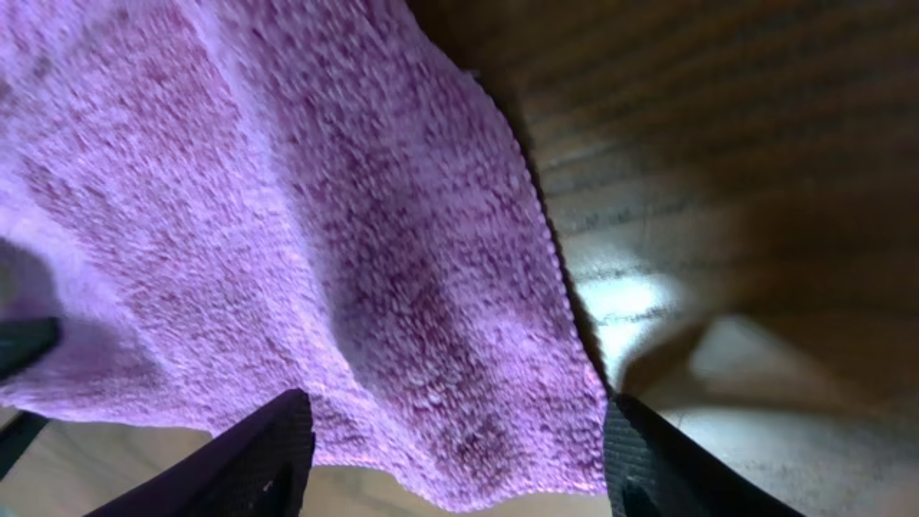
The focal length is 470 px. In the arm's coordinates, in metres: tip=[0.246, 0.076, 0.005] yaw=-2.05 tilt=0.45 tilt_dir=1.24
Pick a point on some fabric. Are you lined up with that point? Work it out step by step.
Fabric: at (276, 231)
Where the gripper would land: (473, 397)
Error right in the picture ≈ -0.059 m
Error up in the picture ≈ 0.025 m
Picture right, in the arm's axes = (cos(yaw), sin(yaw)) = (cos(-2.05), sin(-2.05)) = (-0.461, -0.887)
Picture up, in the arm's axes = (-sin(yaw), cos(yaw)) = (0.887, -0.461)
Move = error right × picture right + error up × picture up = -0.059 × (-0.461, -0.887) + 0.025 × (0.887, -0.461) = (0.049, 0.041) m
Goal = tip + move = (0.246, 0.076) + (0.049, 0.041) = (0.295, 0.117) m
Length of the move = √(0.049² + 0.041²) = 0.064 m
Lined up (within 0.02 m)? 0.064 ≥ 0.02, so no
